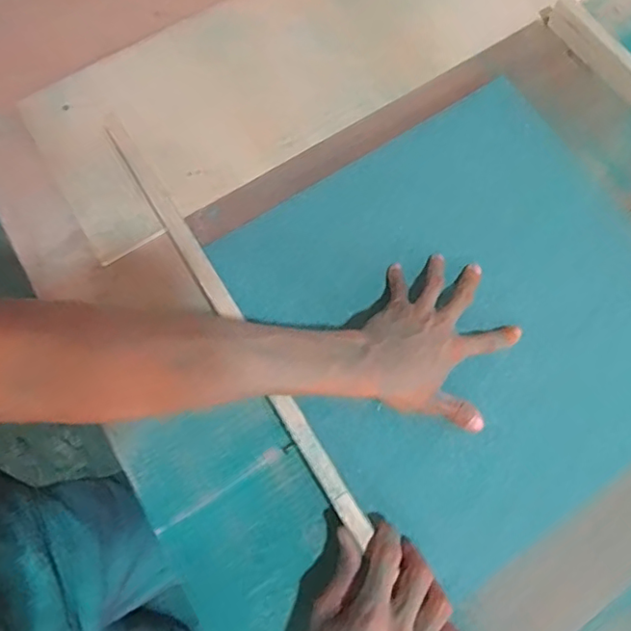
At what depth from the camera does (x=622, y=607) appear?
50.1 centimetres

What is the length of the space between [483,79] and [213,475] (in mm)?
530

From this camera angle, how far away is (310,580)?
53.5 centimetres

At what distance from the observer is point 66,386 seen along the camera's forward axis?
13.49 inches

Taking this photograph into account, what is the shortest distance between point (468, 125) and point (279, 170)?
0.22m

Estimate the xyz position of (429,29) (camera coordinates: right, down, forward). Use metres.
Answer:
(0.140, -0.352, 0.665)

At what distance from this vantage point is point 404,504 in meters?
0.53

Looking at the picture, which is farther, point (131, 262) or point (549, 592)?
point (131, 262)

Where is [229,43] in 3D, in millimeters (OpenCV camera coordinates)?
(-105, -332, 679)

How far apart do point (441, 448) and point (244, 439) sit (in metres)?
0.19

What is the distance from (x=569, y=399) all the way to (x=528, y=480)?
87mm

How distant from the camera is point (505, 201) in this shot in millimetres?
588

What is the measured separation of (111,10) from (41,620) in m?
0.68

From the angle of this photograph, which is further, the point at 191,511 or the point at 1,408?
the point at 191,511

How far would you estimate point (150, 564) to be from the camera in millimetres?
691

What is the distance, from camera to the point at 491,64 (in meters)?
0.66

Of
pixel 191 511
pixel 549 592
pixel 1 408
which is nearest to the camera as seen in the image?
pixel 1 408

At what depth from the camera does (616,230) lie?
1.893 ft

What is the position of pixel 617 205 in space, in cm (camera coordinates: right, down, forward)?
(32.4, -11.7, 58.4)

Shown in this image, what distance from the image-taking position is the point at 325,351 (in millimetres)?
444

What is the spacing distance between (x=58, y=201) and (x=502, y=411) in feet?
1.73

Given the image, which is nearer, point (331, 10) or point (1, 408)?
point (1, 408)

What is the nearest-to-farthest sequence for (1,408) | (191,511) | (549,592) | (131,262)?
(1,408), (549,592), (191,511), (131,262)
